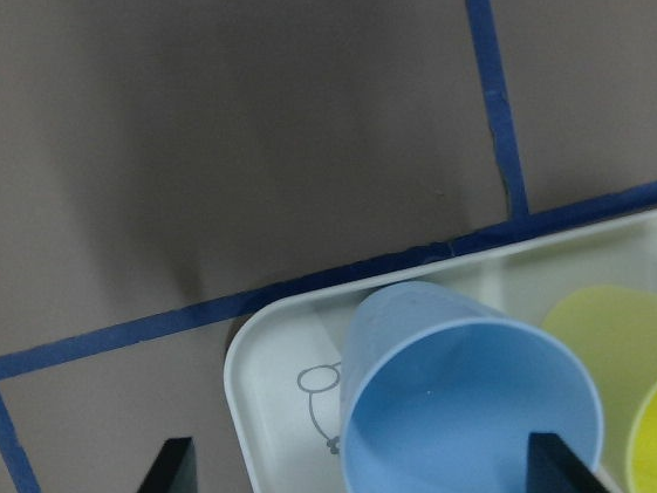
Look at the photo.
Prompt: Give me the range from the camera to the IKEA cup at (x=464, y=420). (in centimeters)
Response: 20.5 centimeters or so.

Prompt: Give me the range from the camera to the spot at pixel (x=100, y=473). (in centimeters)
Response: 23.6 centimeters or so.

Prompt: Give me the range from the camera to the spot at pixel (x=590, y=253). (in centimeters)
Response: 23.5 centimeters or so.

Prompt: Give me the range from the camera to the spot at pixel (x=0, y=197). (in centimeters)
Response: 21.3 centimeters or so.

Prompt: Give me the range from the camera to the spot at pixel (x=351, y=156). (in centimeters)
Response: 22.3 centimeters or so.

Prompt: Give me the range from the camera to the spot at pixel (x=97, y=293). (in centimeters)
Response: 22.3 centimeters or so.

